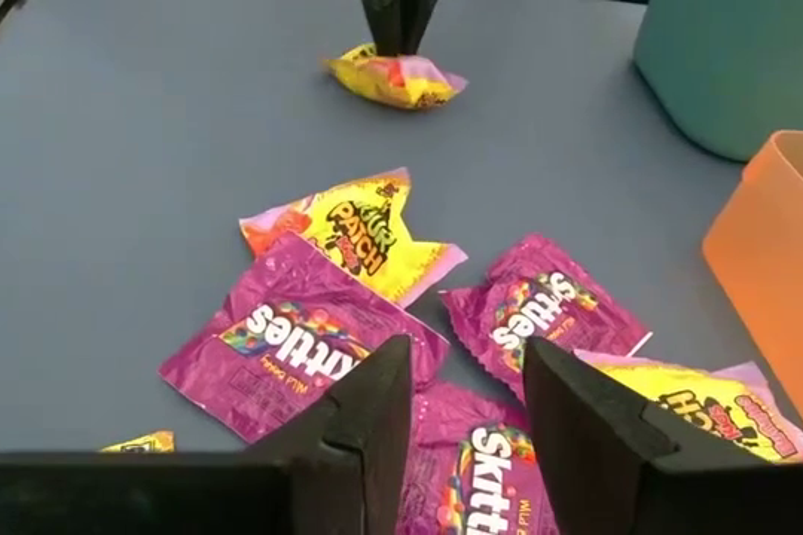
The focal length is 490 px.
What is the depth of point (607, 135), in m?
0.31
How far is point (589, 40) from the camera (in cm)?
39.1
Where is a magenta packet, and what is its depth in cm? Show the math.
Pixel: (299, 321)
Edges: (248, 440), (361, 284)
Span in pixels = sqrt((361 - 248)^2 + (440 - 284)^2) = 193 px
Physical span: about 6.8 cm
Distance = focal length * physical span / span in pixels = 490 * 6.8 / 193 = 17.3 cm
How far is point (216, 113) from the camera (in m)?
0.26
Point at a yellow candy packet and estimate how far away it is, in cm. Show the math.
Pixel: (402, 80)
Edges: (329, 60), (456, 94)
Span in pixels = sqrt((456 - 329)^2 + (94 - 60)^2) = 131 px
Physical span: about 7.7 cm
Distance = focal length * physical span / span in pixels = 490 * 7.7 / 131 = 28.8 cm
